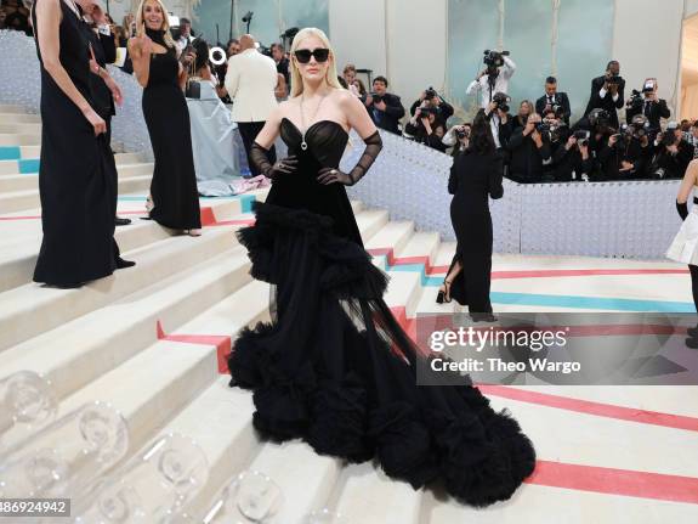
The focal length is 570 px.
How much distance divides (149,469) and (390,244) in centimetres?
446

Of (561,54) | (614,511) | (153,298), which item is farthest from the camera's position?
(561,54)

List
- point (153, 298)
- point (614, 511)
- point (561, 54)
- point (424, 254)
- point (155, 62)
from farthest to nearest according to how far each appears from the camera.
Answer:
point (561, 54)
point (424, 254)
point (155, 62)
point (153, 298)
point (614, 511)

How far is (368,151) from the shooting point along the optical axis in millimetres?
2615

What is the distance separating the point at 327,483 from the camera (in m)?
1.95

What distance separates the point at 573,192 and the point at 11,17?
7.01 meters

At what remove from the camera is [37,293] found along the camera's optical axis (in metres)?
2.43

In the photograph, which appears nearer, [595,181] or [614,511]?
[614,511]

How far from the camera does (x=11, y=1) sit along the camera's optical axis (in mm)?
6918

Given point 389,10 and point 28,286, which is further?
point 389,10

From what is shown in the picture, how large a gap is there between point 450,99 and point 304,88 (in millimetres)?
8865

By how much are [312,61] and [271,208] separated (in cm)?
66

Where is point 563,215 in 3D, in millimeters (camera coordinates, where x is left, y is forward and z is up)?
(-2484, 6540, 533)

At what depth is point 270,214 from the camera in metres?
2.31

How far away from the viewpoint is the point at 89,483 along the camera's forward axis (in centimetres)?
110

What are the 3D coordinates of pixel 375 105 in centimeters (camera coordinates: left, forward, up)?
(-36, 756, 209)

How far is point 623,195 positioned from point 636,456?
14.9 feet

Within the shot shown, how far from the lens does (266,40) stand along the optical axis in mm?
11455

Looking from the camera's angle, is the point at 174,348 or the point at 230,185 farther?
the point at 230,185

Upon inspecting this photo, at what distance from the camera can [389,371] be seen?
7.21 ft

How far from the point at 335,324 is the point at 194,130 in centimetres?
433

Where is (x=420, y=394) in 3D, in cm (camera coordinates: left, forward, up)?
(-28, 219, -51)

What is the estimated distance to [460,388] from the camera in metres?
2.38
